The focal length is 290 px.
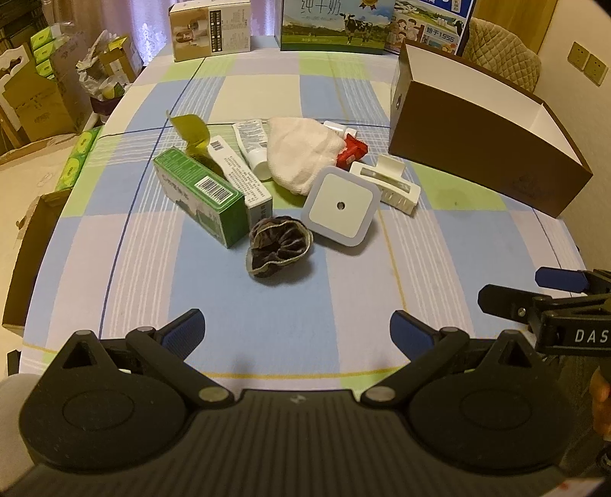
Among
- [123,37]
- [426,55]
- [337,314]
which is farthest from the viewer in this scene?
[123,37]

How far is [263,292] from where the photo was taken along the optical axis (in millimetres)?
261

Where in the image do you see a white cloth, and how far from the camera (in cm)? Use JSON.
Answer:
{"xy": [301, 152], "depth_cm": 28.9}

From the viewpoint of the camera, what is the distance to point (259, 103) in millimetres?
434

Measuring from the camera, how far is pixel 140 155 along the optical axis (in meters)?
0.352

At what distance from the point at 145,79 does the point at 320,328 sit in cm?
60.2

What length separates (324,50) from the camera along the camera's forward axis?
1.924 ft

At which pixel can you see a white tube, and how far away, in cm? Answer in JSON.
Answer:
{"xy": [251, 143], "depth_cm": 35.1}

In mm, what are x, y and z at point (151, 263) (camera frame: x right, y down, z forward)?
(-151, 20, 266)

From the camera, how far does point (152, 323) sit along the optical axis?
0.234 meters

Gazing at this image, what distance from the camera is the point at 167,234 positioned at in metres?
0.285

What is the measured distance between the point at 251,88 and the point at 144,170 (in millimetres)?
251

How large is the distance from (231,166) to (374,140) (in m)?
0.229

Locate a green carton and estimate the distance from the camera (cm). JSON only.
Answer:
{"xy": [201, 199], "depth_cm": 24.2}

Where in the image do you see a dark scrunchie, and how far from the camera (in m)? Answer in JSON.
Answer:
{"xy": [276, 244], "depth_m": 0.251}

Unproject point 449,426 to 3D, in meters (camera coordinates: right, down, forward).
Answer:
(0.032, 0.038, 0.044)

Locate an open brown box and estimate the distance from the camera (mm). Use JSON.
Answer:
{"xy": [485, 141], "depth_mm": 308}

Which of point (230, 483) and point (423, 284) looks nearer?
point (230, 483)

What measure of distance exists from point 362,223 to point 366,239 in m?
0.036

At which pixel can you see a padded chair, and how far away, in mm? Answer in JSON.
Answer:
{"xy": [500, 50], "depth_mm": 590}

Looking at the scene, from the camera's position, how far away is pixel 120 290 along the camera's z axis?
246 mm

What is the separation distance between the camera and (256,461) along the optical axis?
4.1 cm

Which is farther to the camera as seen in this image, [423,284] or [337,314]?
[423,284]
